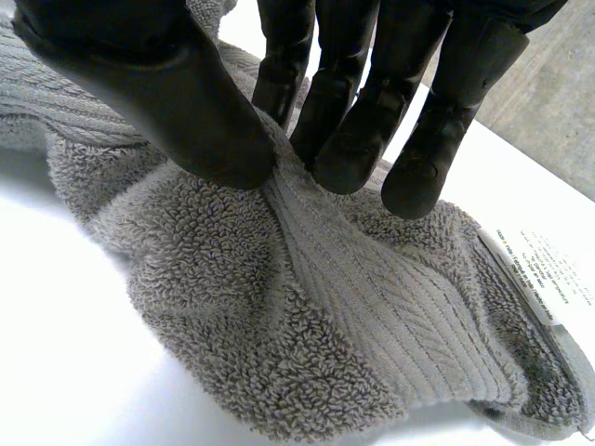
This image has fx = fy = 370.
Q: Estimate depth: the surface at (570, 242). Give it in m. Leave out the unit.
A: 0.392
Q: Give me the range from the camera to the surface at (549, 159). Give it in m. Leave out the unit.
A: 0.591
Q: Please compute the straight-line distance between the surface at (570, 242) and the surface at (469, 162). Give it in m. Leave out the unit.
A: 0.141
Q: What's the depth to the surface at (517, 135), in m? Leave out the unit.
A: 0.619
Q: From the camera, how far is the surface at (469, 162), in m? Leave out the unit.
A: 0.455
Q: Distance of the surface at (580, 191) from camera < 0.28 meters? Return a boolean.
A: false
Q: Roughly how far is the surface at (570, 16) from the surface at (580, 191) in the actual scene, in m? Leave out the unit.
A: 0.264
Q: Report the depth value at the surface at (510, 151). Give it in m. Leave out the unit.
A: 0.585
